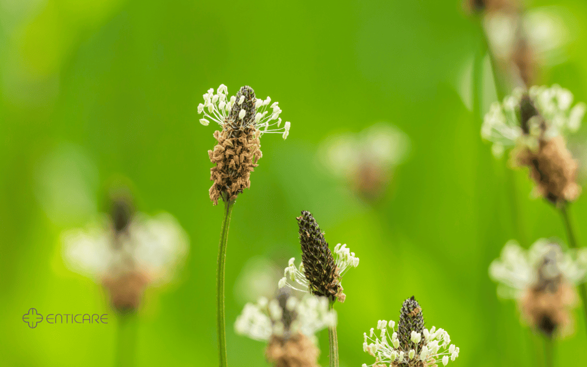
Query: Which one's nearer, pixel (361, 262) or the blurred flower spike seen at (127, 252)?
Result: The blurred flower spike seen at (127, 252)
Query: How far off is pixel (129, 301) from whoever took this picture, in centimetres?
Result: 10.2 cm
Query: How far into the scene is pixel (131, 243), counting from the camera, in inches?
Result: 4.4 in
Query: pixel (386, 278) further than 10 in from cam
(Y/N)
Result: N
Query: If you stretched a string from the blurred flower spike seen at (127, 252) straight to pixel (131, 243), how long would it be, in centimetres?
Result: 0.2 cm
